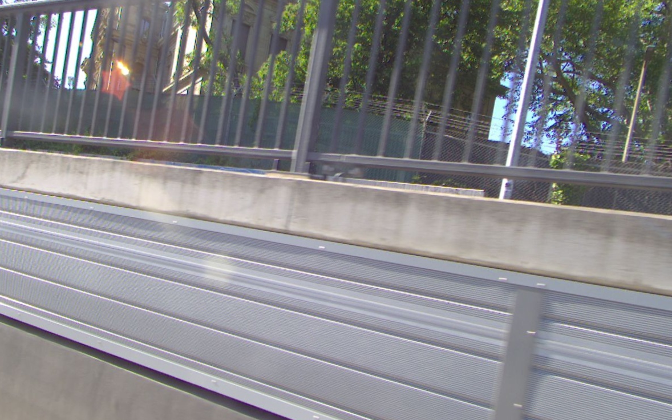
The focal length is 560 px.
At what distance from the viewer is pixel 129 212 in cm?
299

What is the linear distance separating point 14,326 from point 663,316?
11.1 ft

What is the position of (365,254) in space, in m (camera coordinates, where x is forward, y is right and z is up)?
(2.41, 0.12, -0.18)

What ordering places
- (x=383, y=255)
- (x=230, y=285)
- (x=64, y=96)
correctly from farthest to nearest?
(x=64, y=96), (x=230, y=285), (x=383, y=255)

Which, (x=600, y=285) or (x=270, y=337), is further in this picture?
(x=270, y=337)

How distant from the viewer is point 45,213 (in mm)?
3237

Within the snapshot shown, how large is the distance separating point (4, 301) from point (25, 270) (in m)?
0.30

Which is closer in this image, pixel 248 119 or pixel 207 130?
pixel 248 119

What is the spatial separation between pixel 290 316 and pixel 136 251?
1.00 m

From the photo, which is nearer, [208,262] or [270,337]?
[270,337]

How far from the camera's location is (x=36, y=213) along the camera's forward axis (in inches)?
129

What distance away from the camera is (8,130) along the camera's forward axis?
3.82m

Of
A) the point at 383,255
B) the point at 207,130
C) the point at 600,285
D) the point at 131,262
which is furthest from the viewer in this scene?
the point at 207,130

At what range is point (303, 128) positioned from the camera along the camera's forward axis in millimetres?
2708

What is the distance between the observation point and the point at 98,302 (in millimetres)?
2929

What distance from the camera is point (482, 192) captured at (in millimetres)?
9221

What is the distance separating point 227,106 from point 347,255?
1.18 m

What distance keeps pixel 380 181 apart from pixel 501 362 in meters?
9.89

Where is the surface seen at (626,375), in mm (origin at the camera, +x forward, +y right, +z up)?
(1870, 936, -517)

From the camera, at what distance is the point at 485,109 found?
7.45 ft

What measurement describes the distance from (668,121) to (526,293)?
71 centimetres

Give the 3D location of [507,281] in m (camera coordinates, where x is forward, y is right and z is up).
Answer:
(2.09, 0.62, -0.25)

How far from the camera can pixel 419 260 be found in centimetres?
230
